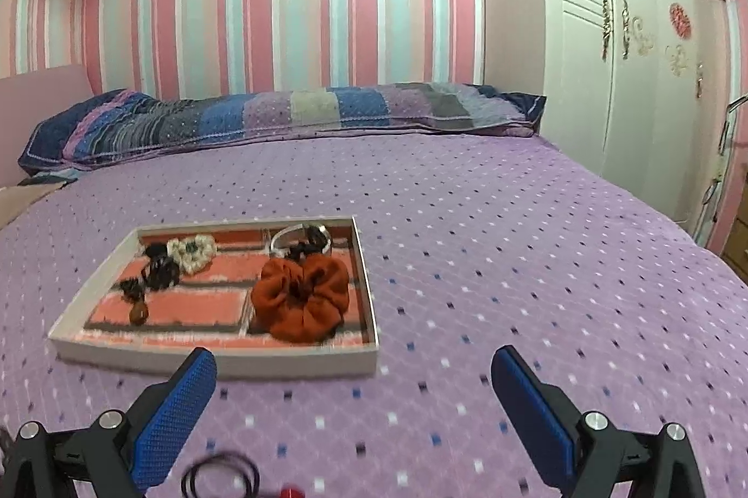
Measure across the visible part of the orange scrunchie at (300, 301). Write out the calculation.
Physical size ≈ 8.7 cm
Opposite edges: (251, 300), (349, 297)
Apparent size = √((349 - 251)² + (300 - 297)²) = 98 px
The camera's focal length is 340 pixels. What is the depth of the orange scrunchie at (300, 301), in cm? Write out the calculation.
Depth = focal length × physical size / apparent size = 340 × 8.7 / 98 = 30.2 cm
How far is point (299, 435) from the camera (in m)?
0.210
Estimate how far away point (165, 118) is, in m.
1.054
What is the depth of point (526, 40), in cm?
106.5
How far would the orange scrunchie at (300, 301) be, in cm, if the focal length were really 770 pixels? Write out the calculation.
Depth = focal length × physical size / apparent size = 770 × 8.7 / 98 = 68.4 cm
